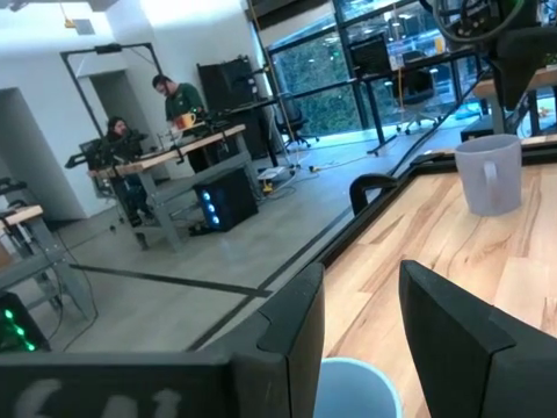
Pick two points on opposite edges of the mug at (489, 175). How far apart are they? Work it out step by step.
Actual size ≈ 8.3 cm
Edges: (460, 175), (521, 175)
Apparent size = 521 − 460 = 61 px
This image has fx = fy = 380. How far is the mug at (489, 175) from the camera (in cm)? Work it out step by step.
Depth = focal length × actual size / apparent size = 380 × 8.3 / 61 = 51.7 cm
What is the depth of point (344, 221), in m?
2.981
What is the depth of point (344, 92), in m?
5.147
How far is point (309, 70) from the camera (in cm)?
525.3
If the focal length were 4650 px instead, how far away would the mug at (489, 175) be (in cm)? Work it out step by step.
Depth = focal length × actual size / apparent size = 4650 × 8.3 / 61 = 632.7 cm
